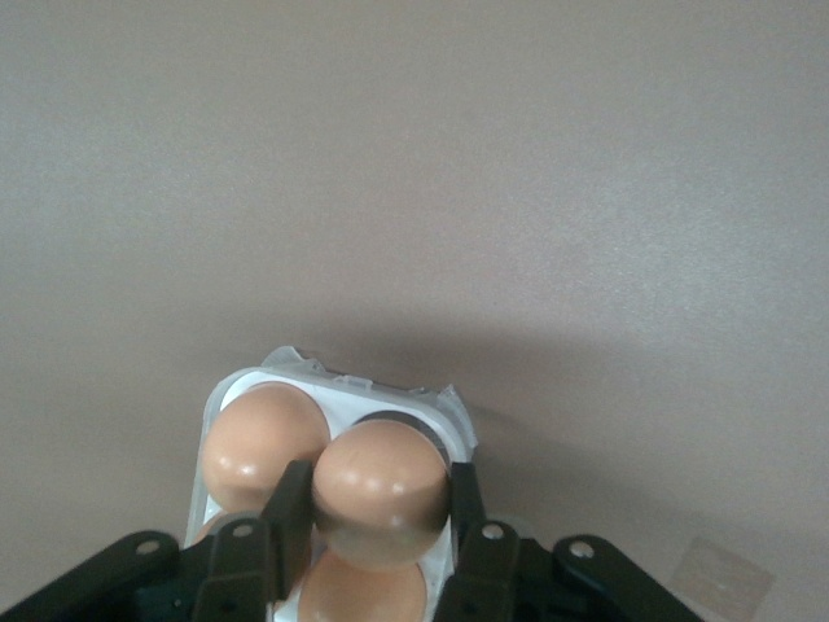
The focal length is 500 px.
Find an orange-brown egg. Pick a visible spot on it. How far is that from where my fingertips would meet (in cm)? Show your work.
Where the fingertips would meet: at (384, 495), depth ≈ 16.4 cm
Orange-brown egg: at (341, 592), depth ≈ 15.0 cm
Forward = object depth - fingertip depth = 15.0 - 16.4 = -1.4 cm
Right of the fingertips ≈ -1.2 cm
Down from the fingertips ≈ 2.5 cm
Distance = √(forward² + right² + down²) = √((-1.4)² + (-1.2)² + 2.5²) = 3.1 cm
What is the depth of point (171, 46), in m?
0.23
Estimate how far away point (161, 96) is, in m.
0.23
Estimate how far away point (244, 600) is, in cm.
8.9
